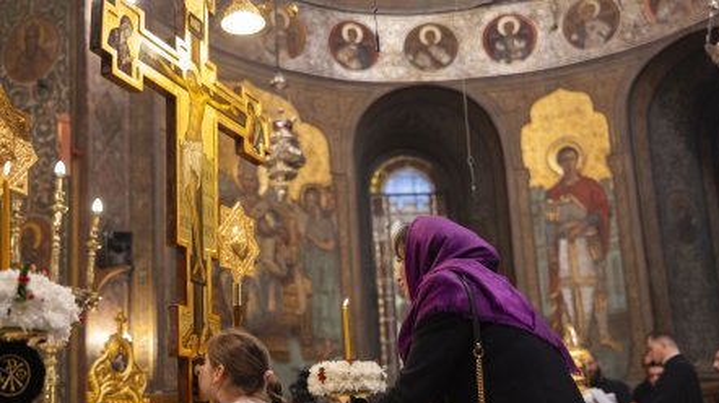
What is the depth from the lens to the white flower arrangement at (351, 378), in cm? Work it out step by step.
Edge pixels: (306, 379), (386, 375)
True size across the view ~ 38.8 cm
Size in pixels = sqrt((386 - 306)**2 + (379 - 375)**2) = 80 px
Focal length ~ 920 px
Distance from the camera = focal length * true size / size in pixels = 920 * 38.8 / 80 = 446.2 cm
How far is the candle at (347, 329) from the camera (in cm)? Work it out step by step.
Edge pixels: (345, 297), (348, 361)
True size across the view ~ 31.5 cm
Size in pixels = sqrt((348 - 345)**2 + (361 - 297)**2) = 64 px
Distance from the camera = focal length * true size / size in pixels = 920 * 31.5 / 64 = 452.8 cm
